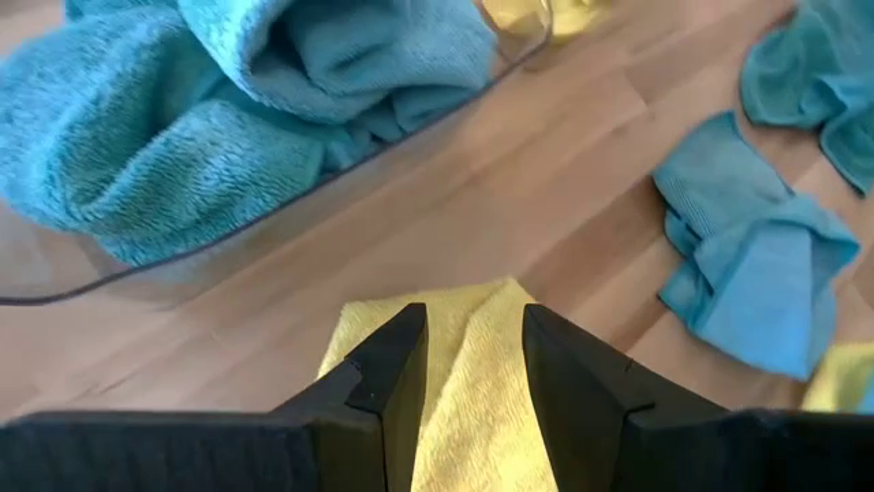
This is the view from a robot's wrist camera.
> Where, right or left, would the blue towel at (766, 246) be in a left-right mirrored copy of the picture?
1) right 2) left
2)
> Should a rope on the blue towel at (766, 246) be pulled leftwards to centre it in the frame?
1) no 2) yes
2)
